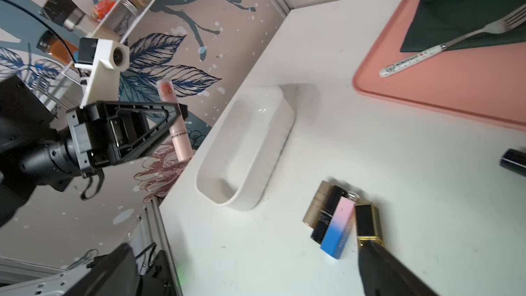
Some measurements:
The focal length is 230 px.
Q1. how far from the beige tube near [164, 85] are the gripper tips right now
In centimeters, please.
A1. approx 22.4 cm

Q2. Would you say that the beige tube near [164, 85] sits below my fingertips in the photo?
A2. no

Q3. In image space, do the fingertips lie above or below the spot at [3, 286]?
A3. above

